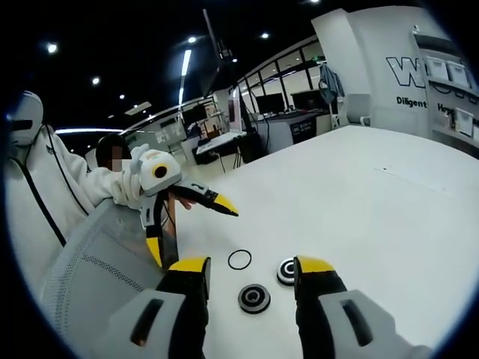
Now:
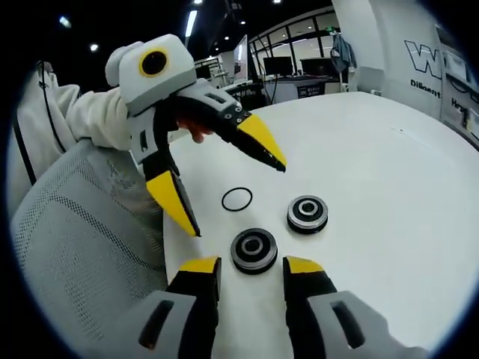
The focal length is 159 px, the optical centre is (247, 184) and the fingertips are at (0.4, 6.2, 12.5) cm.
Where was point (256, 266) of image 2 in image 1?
[257, 308]
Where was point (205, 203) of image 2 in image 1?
[214, 262]
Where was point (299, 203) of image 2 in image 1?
[284, 264]
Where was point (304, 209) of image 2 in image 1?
[288, 269]
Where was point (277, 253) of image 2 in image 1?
[270, 299]
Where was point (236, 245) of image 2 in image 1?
[241, 296]
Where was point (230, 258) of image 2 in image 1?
[237, 303]
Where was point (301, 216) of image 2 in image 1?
[286, 275]
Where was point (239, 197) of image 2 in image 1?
[241, 258]
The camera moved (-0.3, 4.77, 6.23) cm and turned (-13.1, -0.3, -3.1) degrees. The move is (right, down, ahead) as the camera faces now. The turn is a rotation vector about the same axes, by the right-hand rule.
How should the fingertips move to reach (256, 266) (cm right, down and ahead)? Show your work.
Match in image 1: (257, 308)
Lens distortion: too large to triangulate
Depth by eye: about 11.8 cm
Right of the camera: about 0.8 cm
Down from the camera: about 6.8 cm
Offset = (right, down, depth) - fingertips = (0.8, 6.8, 11.8) - (0.4, 6.2, 12.5) = (0.4, 0.6, -0.7) cm
Between the fingers? yes
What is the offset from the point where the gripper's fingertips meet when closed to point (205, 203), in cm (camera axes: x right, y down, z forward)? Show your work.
Match in image 1: (214, 262)
Lens distortion: too large to triangulate
Depth by eye: about 21.7 cm
Right of the camera: about -5.9 cm
Down from the camera: about 2.8 cm
Offset = (right, down, depth) - fingertips = (-5.9, 2.8, 21.7) - (0.4, 6.2, 12.5) = (-6.3, -3.4, 9.2) cm
Between the fingers? no
